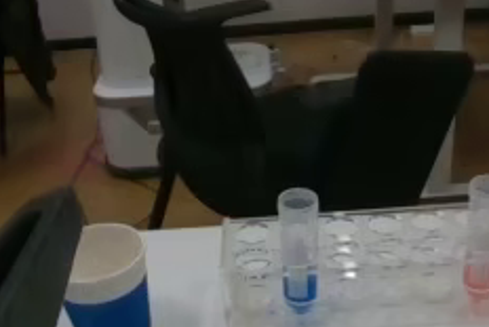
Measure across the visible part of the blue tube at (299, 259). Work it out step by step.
Physical span ≈ 9.8 cm
Edges: (297, 188), (301, 308)
Apparent span = sqrt((301 - 297)^2 + (308 - 188)^2) = 120 px
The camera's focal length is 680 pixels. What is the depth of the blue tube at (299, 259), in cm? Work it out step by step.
Depth = focal length * physical span / apparent span = 680 * 9.8 / 120 = 55.5 cm
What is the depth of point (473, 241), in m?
0.529
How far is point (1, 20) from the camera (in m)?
2.381
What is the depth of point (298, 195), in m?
0.521
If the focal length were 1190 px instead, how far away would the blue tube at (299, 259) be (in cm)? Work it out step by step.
Depth = focal length * physical span / apparent span = 1190 * 9.8 / 120 = 97.2 cm
